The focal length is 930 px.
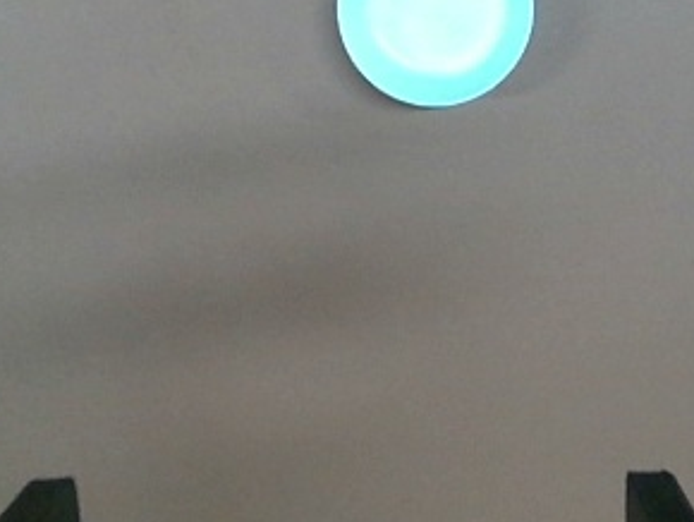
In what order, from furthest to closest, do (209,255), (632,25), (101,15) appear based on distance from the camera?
1. (209,255)
2. (101,15)
3. (632,25)

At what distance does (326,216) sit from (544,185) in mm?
150

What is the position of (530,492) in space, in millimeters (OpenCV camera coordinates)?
(133, 166, 685)

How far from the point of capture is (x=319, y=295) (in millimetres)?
657

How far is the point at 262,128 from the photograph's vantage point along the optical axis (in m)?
0.626

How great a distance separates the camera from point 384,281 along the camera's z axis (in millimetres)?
649

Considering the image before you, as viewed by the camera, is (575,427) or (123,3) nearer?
(123,3)

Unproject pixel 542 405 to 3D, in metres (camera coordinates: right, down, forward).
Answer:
(0.139, 0.101, 0.663)

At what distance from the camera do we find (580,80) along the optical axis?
1.941ft

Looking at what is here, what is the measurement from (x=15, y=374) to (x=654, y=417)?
0.460 m

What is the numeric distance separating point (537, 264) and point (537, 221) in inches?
1.20

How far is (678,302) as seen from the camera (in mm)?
629

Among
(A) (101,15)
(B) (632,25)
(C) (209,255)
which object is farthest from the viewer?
(C) (209,255)

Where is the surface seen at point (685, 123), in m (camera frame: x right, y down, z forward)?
(0.224, -0.090, 0.592)

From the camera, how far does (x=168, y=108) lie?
2.062 feet

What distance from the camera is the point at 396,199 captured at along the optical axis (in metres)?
0.630

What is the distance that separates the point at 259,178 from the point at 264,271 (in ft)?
0.218

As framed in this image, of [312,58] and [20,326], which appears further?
[20,326]

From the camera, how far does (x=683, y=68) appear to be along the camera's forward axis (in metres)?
0.581

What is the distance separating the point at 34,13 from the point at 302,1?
0.593 ft

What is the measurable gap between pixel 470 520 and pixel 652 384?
0.167 meters

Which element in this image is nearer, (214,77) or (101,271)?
(214,77)

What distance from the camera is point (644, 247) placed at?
620 millimetres
